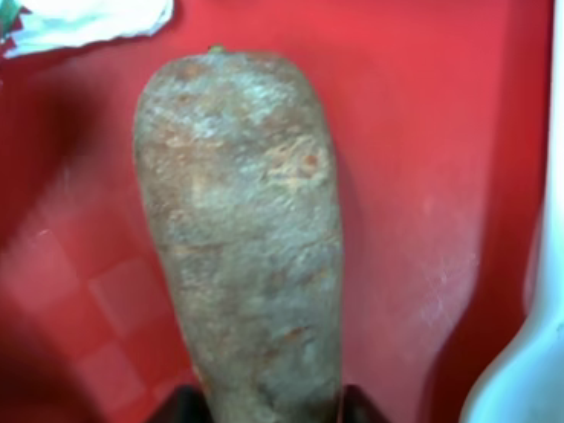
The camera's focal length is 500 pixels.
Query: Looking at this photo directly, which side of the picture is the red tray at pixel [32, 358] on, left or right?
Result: left
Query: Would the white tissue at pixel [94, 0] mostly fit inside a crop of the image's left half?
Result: yes
